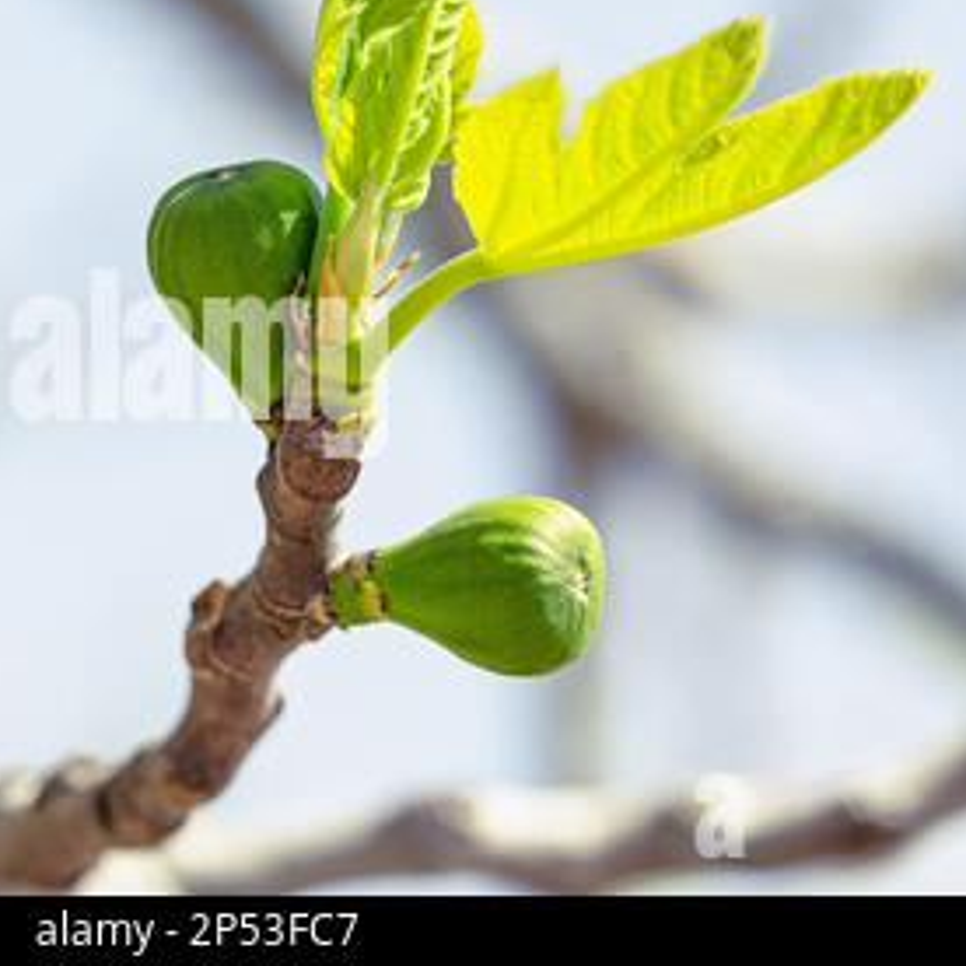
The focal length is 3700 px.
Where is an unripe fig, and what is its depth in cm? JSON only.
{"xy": [488, 586], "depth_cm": 39.6}
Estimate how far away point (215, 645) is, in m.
0.434
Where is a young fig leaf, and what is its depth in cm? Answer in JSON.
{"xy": [642, 159], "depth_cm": 37.3}
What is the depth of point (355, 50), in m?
0.375
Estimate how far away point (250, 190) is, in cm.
39.3
